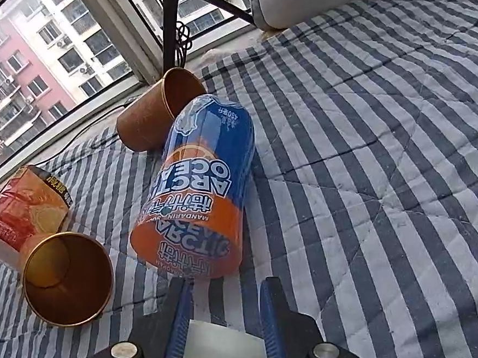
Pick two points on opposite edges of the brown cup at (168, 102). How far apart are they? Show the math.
Real size ≈ 10.0 cm
Opposite edges: (126, 145), (195, 76)
Size in the image = √((195 − 126)² + (145 − 76)²) = 98 px
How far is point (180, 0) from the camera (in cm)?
42.4
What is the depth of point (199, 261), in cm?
18.9
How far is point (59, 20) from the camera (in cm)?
49.4
